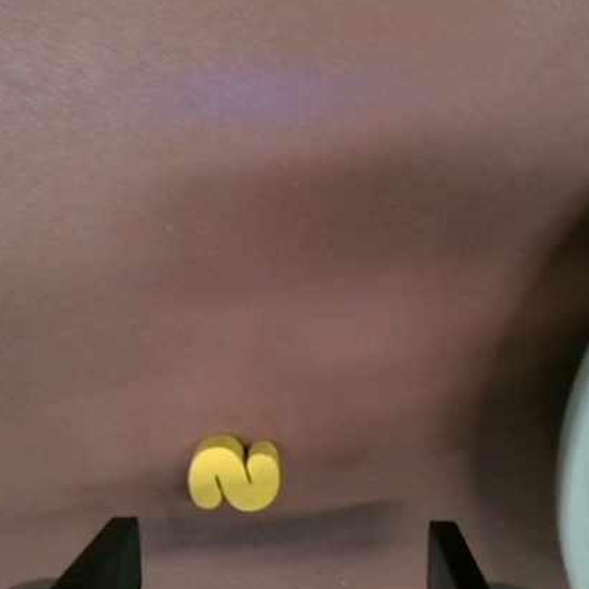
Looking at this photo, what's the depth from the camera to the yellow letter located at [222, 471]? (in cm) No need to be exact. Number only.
15
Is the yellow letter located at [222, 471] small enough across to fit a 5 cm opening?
Yep.
